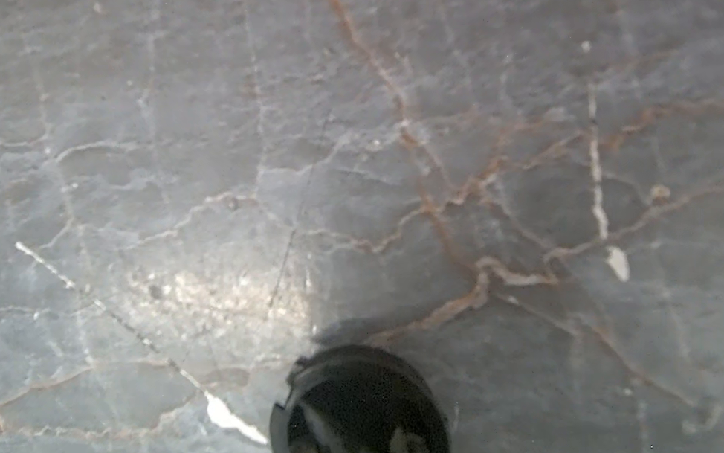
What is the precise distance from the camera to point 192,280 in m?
0.104

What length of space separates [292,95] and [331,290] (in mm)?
36

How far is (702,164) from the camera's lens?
0.084 metres

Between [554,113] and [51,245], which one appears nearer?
[554,113]

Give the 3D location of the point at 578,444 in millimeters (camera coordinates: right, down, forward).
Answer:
(42, 39, 103)

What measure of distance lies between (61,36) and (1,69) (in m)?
0.015

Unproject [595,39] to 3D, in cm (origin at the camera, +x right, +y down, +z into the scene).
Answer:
(3.8, -2.9, 8.0)

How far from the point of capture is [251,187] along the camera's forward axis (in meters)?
0.096

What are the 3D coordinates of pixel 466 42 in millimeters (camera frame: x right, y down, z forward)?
(18, -29, 83)

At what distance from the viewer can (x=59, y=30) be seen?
92mm

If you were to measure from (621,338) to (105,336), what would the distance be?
0.106 meters

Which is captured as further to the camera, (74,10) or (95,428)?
(95,428)

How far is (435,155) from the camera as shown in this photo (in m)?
0.089

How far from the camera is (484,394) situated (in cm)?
10.2

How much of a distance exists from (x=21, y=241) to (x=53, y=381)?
3.2cm

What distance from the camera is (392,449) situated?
0.099 m

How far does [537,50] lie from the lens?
0.082 metres

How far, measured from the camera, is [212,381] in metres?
0.111

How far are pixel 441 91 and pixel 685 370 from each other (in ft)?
0.215
